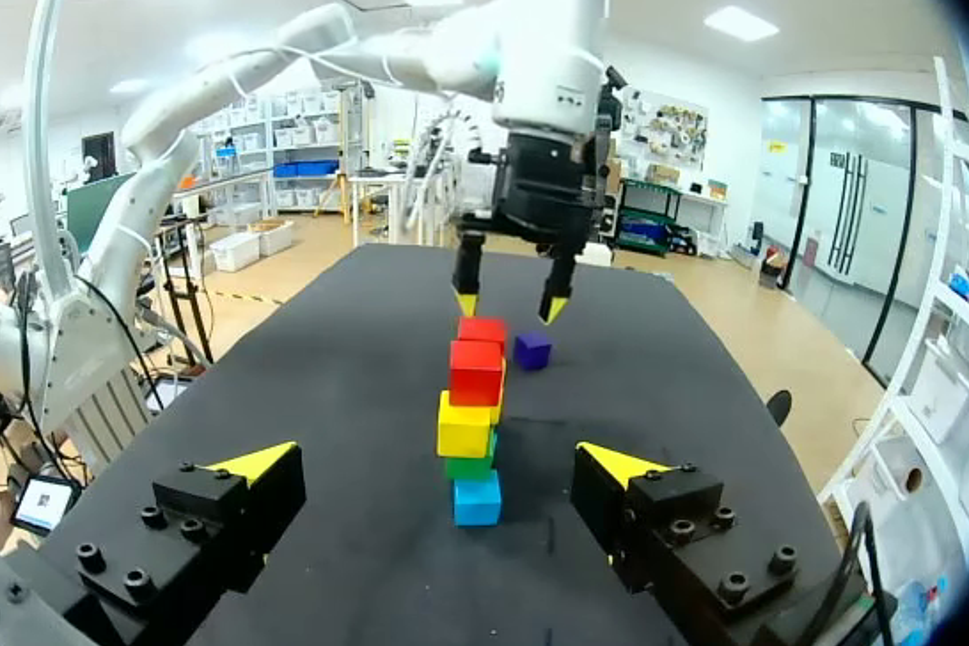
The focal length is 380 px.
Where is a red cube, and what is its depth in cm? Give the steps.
Location: (472, 361)
Edges: (476, 341), (476, 405)
Span in pixels = 405 − 341 = 64 px
True span ≈ 3.9 cm
Distance from the camera = focal length × true span / span in pixels = 380 × 3.9 / 64 = 23.2 cm
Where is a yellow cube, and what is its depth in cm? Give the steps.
Location: (462, 426)
Edges: (438, 423), (489, 430)
Span in pixels = √((489 − 438)² + (430 − 423)²) = 51 px
True span ≈ 3.0 cm
Distance from the camera = focal length × true span / span in pixels = 380 × 3.0 / 51 = 22.4 cm
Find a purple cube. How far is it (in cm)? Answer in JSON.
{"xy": [533, 346], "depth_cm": 40.1}
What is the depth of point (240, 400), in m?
0.33
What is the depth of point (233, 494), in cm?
6.6
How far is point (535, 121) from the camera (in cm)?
27.4
